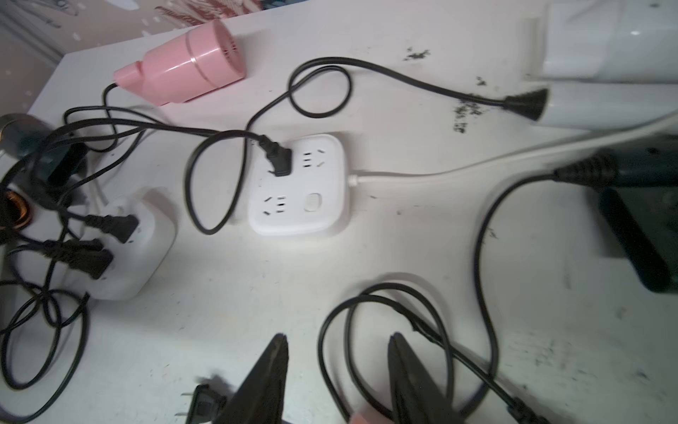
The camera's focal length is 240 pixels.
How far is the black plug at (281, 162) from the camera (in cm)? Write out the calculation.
Actual size ~ 3.3 cm
Edge pixels: (272, 141), (288, 175)
Size in pixels = sqrt((288 - 272)**2 + (175 - 141)**2) = 38 px
Depth = focal length * actual size / size in pixels = 240 * 3.3 / 38 = 20.8 cm
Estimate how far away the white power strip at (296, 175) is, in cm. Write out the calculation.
Actual size ~ 9.5 cm
Edge pixels: (295, 139), (299, 235)
Size in pixels = sqrt((299 - 295)**2 + (235 - 139)**2) = 96 px
Depth = focal length * actual size / size in pixels = 240 * 9.5 / 96 = 23.8 cm
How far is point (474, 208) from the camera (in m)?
0.209
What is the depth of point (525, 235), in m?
0.192
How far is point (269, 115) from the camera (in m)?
0.310
